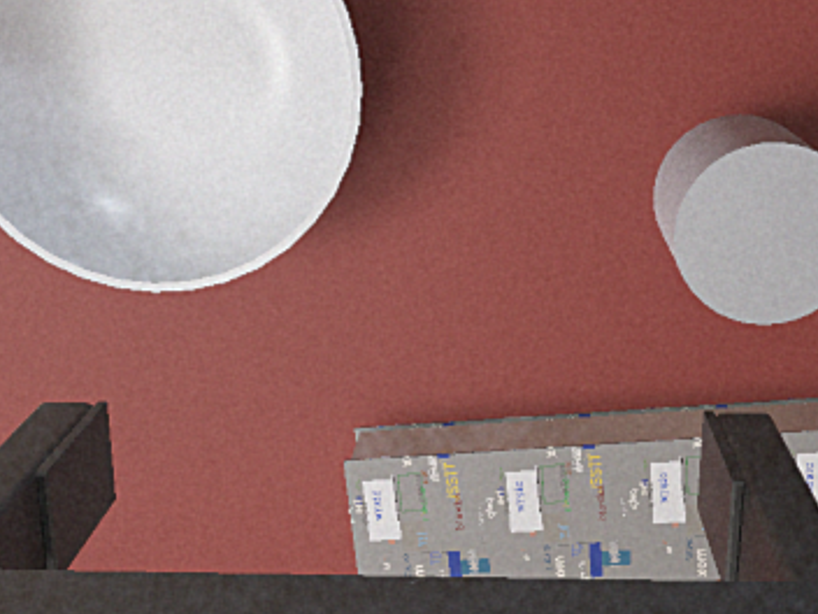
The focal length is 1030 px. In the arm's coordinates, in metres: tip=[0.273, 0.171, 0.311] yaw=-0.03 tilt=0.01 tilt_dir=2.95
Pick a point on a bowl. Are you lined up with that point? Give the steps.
Bowl: at (142, 70)
Spot straight below the gripper: (487, 83)
Error right in the image ≈ -0.126 m
Error up in the image ≈ 0.003 m
Image right, in the arm's axes = (cos(yaw), sin(yaw)) = (cos(-0.03), sin(-0.03)) = (1.000, -0.030)
Image up, in the arm's axes = (-sin(yaw), cos(yaw)) = (0.030, 1.000)
Move = error right * image right + error up * image up = -0.126 * (1.000, -0.030) + 0.003 * (0.030, 1.000) = (-0.126, 0.007) m
Target = tip + move = (0.273, 0.171) + (-0.126, 0.007) = (0.147, 0.178) m
Distance to move = sqrt((-0.126)^2 + 0.007^2) = 0.126 m
Lined up (within 0.02 m)? 0.126 >= 0.02, so no
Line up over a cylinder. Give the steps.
Cylinder: at (758, 219)
Spot straight below the gripper: (487, 83)
Error right in the image ≈ 0.090 m
Error up in the image ≈ -0.035 m
Image right, in the arm's axes = (cos(yaw), sin(yaw)) = (cos(-0.03), sin(-0.03)) = (1.000, -0.030)
Image up, in the arm's axes = (-sin(yaw), cos(yaw)) = (0.030, 1.000)
Move = error right * image right + error up * image up = 0.090 * (1.000, -0.030) + (-0.035) * (0.030, 1.000) = (0.089, -0.038) m
Target = tip + move = (0.273, 0.171) + (0.089, -0.038) = (0.362, 0.133) m
Distance to move = sqrt(0.089^2 + (-0.038)^2) = 0.097 m
Lined up to begin with (within 0.02 m)? 0.097 >= 0.02, so no
